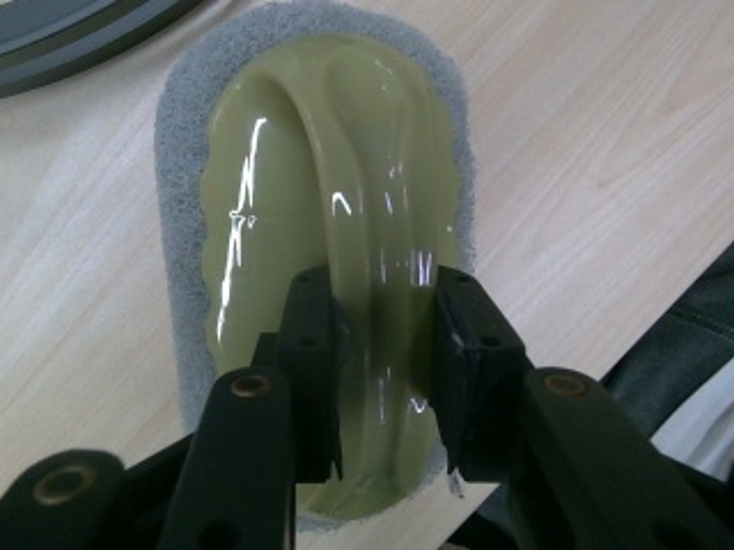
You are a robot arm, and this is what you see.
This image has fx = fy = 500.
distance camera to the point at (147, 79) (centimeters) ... 17
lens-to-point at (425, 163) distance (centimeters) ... 11
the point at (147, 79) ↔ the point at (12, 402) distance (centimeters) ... 13
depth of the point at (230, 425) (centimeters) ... 6
